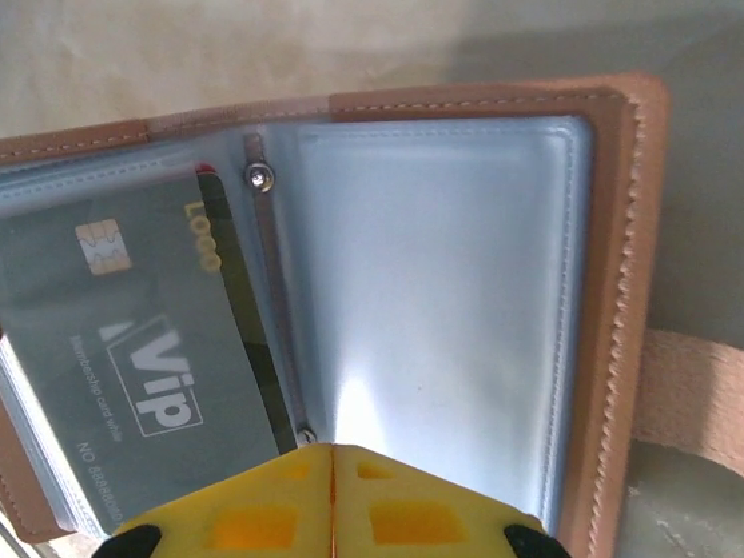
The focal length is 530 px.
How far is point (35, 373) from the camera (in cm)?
11.0
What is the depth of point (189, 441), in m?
0.116
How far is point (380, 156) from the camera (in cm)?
9.9
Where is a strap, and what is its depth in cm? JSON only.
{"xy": [697, 399], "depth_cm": 9.3}
